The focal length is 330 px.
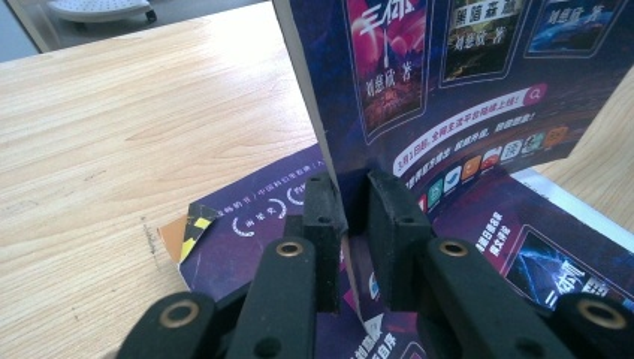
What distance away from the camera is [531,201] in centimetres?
18.5

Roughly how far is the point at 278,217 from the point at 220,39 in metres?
0.27

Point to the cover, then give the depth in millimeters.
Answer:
(450, 83), 110 millimeters

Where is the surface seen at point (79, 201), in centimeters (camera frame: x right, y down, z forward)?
(-15.5, 1.4, 21.0)

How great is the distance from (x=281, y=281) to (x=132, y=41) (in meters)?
0.39

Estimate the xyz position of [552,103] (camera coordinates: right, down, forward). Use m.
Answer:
(0.120, -0.039, 0.165)

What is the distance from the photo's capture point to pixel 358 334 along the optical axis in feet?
0.44

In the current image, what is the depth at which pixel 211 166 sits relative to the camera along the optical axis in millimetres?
232

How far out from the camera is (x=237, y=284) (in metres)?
0.14

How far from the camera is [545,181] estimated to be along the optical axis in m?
0.20

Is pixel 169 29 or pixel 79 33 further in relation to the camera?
pixel 79 33

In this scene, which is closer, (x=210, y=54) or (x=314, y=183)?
(x=314, y=183)

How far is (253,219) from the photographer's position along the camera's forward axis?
0.17 metres

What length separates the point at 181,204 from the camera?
0.21m

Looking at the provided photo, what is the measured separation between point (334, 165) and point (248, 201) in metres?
0.10

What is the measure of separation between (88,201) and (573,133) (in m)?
0.30

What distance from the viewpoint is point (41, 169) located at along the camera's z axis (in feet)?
0.74
